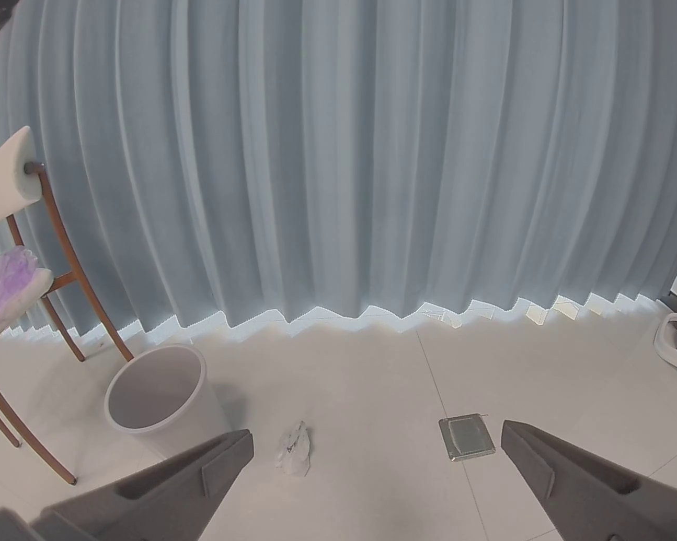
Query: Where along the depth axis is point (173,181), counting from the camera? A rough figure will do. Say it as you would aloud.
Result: seventy-six centimetres
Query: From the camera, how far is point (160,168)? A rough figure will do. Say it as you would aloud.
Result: seventy-two centimetres
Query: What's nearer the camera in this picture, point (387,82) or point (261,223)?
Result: point (387,82)
